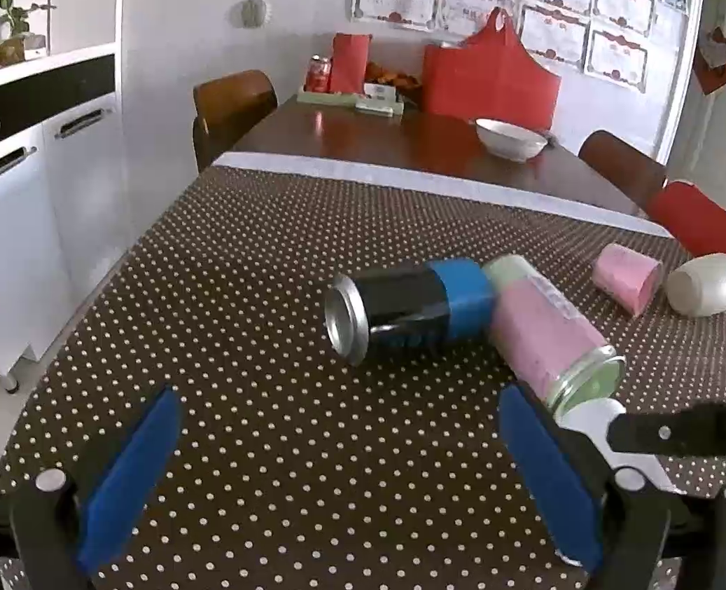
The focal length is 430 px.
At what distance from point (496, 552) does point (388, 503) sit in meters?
0.069

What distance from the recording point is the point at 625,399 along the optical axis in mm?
314

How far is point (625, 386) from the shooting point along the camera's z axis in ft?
1.072

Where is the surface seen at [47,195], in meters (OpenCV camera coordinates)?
(-0.945, -0.288, 1.017)

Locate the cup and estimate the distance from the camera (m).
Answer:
(590, 420), 0.226 m

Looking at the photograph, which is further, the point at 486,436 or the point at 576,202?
the point at 576,202

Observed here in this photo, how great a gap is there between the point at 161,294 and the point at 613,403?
352 mm

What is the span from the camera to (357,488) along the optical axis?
0.229m

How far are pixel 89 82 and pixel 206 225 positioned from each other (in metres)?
1.153

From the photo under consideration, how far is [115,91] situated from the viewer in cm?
125.4

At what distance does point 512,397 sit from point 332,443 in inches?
6.51

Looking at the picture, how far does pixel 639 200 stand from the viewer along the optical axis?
0.949m

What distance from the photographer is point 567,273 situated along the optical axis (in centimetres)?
47.5

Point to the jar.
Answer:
(552, 340)

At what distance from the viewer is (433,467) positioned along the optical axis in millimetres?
247

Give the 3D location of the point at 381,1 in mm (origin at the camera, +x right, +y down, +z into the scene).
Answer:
(72, -936, 1147)

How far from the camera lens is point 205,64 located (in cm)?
126.2

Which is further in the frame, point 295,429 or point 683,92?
point 683,92

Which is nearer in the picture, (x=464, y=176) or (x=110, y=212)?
(x=464, y=176)
